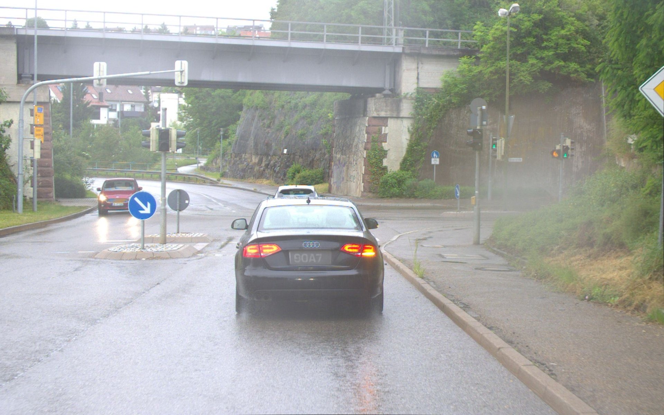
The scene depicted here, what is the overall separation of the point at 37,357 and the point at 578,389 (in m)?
4.94

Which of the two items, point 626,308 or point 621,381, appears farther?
point 626,308

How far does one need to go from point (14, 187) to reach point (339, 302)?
129ft

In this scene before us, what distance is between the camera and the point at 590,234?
21.0 m

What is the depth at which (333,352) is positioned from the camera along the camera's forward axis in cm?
1112

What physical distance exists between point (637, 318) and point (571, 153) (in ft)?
116

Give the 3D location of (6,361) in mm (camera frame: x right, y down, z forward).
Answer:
(-2842, 1379, 10399)

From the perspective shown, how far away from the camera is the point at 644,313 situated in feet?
47.2

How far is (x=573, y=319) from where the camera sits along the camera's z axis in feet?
44.6

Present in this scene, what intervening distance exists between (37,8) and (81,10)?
7.11 ft

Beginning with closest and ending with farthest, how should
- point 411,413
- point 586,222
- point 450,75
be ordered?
point 411,413 → point 586,222 → point 450,75

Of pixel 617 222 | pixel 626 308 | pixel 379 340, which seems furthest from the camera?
pixel 617 222

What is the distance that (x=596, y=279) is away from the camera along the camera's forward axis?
17292 millimetres

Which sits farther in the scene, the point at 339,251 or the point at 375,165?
the point at 375,165

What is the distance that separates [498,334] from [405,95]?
53.7 m

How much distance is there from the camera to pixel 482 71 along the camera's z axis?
2463 inches

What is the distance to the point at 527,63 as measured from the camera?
194 ft

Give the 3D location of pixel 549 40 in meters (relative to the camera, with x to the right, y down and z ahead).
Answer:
(11.20, -8.25, 60.50)

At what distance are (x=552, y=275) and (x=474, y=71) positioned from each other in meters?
43.7

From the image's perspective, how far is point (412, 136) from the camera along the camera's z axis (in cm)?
6447

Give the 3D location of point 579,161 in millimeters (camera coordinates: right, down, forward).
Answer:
(10309, -1714, 48885)

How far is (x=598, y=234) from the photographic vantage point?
20.9 meters

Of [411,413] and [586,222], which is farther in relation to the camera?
[586,222]
